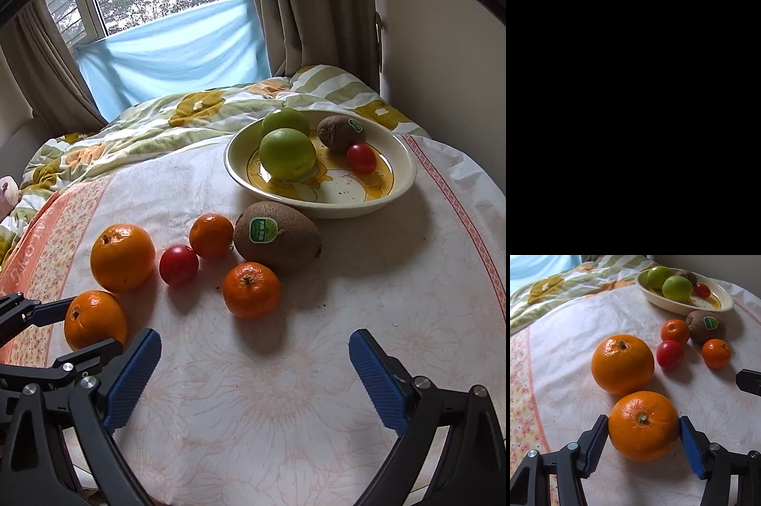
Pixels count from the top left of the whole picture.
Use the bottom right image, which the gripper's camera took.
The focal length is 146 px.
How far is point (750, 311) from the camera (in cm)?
27.1
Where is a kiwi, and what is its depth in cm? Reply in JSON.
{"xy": [706, 326], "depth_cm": 16.6}
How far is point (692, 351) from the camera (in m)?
0.186
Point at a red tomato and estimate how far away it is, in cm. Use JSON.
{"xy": [670, 354], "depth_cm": 15.2}
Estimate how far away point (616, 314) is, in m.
0.216
